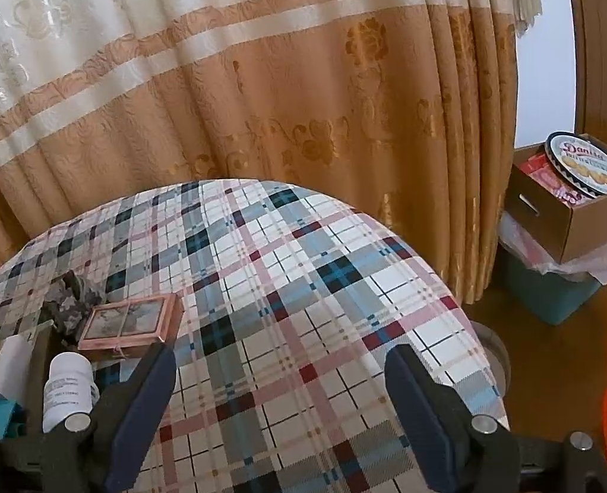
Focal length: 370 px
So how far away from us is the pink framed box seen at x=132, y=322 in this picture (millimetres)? 216
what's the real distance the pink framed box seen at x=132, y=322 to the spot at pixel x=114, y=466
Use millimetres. 171
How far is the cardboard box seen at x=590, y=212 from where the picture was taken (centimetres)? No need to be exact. 58
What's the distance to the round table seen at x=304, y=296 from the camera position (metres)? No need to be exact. 0.21
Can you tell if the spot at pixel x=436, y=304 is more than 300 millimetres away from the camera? No
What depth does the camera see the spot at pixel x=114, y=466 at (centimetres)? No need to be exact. 6
